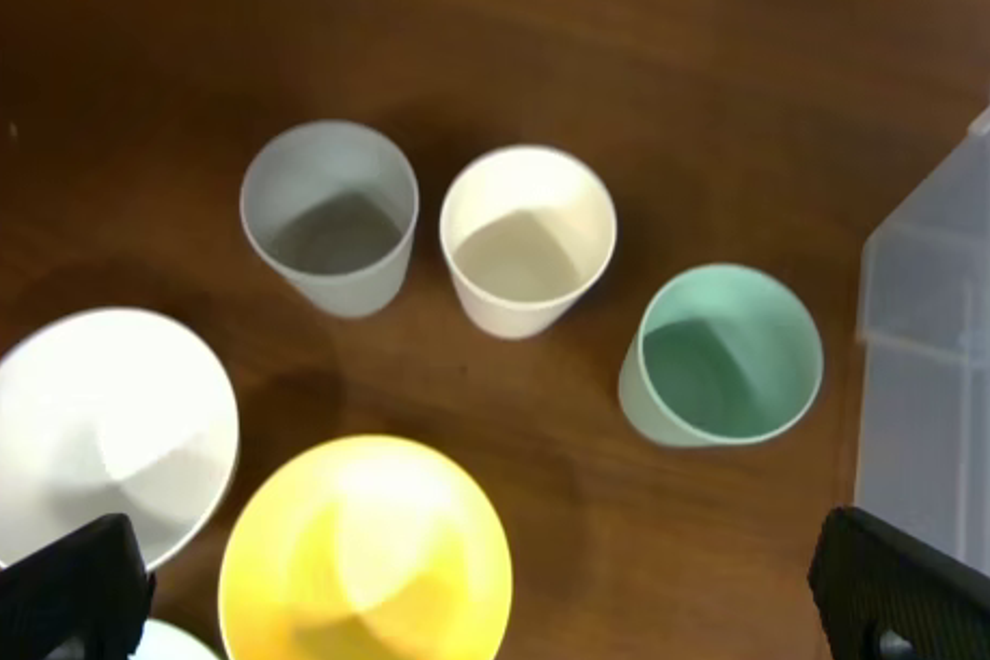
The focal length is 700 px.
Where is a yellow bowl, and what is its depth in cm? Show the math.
Location: (367, 576)
Edge pixels: (223, 561), (510, 561)
Size in pixels = 510 - 223 = 287 px
Real size ≈ 12.3 cm
Distance = focal length * real size / size in pixels = 700 * 12.3 / 287 = 30.0 cm
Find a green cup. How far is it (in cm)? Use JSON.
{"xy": [723, 363], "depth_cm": 36.1}
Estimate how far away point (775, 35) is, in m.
0.456
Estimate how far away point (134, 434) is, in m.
0.343
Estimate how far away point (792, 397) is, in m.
0.301
